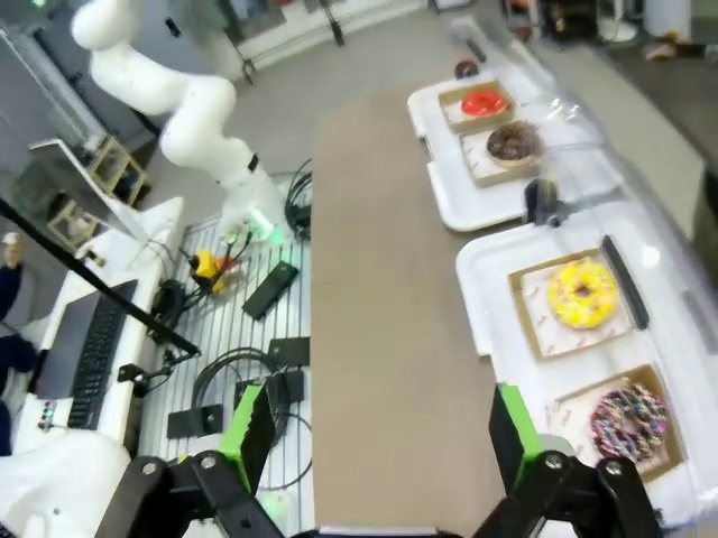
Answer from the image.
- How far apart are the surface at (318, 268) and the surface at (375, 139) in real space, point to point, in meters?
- 0.344 m
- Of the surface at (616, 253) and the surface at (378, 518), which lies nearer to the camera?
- the surface at (616, 253)
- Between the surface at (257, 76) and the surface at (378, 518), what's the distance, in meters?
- 4.312 m
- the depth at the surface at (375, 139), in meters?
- 0.860 m
